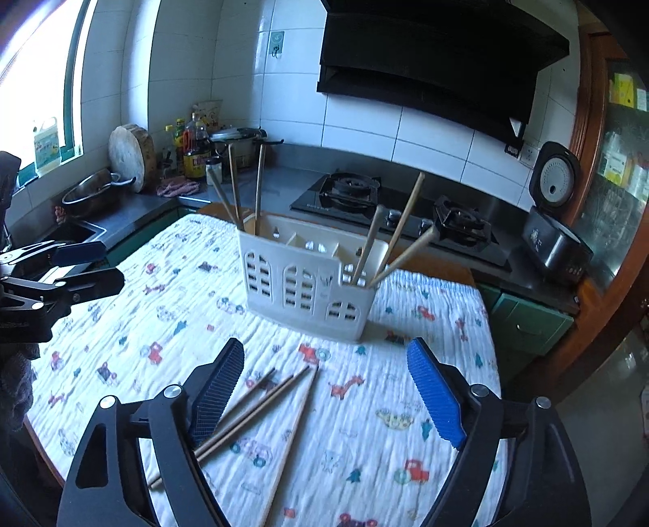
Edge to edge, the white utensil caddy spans 7in.
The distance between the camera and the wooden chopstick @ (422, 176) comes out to 10in.
